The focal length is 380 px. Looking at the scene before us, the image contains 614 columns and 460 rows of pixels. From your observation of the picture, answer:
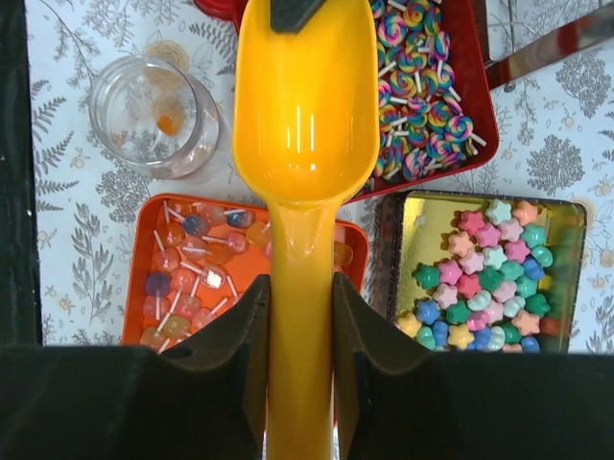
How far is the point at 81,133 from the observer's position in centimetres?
32.9

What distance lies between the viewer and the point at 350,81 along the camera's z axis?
0.15 meters

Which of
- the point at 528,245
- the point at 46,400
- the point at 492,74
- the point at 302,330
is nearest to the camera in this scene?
the point at 46,400

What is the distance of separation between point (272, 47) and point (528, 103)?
31.6cm

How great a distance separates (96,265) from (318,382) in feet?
0.96

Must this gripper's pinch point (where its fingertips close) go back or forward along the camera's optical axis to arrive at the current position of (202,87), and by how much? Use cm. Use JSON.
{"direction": "forward", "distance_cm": 8.7}

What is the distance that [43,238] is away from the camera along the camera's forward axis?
0.33m

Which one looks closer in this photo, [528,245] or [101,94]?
[101,94]

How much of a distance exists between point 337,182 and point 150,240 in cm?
23.9

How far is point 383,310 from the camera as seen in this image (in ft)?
1.20

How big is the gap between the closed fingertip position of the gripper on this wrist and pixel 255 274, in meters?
0.21

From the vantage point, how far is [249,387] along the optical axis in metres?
0.08

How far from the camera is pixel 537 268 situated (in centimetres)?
36.1

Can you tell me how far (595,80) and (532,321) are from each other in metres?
0.25

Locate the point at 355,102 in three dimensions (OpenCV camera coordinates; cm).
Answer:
(1.9, -5.3, 15.1)

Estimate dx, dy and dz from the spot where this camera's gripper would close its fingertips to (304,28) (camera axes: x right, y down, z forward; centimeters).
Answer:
(0.0, -10.8, 1.2)

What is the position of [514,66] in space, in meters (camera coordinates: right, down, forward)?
(0.157, -0.127, 0.282)

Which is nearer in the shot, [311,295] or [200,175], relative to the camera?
[311,295]

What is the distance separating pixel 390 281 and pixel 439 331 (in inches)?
3.25

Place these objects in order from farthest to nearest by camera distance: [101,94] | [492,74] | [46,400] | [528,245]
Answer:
[528,245], [492,74], [101,94], [46,400]

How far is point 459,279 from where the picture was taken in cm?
36.2

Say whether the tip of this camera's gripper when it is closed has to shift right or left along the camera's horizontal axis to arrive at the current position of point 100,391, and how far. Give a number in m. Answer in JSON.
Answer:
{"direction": "left", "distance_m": 0.017}

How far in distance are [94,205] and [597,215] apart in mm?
496

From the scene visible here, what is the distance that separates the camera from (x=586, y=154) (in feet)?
1.25

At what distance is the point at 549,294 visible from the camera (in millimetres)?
364

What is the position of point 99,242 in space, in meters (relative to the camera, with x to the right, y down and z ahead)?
(-0.188, 0.008, 0.339)

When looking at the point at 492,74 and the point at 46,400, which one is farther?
the point at 492,74
